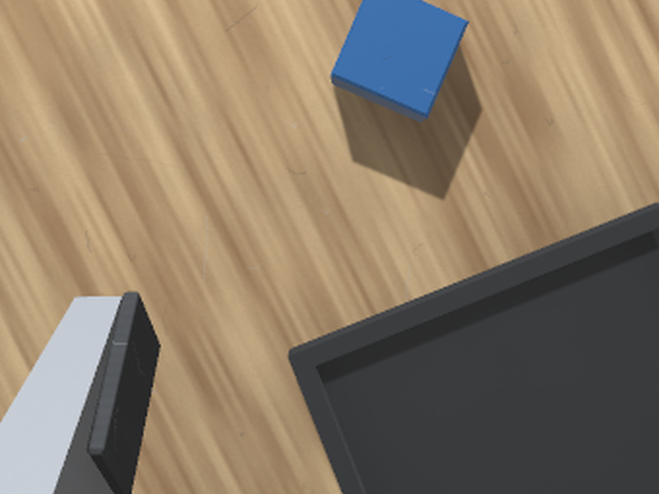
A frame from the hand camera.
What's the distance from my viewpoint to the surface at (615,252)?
about 25 centimeters

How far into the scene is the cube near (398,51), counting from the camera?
about 23 centimeters

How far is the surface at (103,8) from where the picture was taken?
about 25 centimeters

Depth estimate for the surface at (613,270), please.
about 25 centimeters

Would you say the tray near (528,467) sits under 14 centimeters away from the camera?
no

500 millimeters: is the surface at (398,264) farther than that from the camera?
no

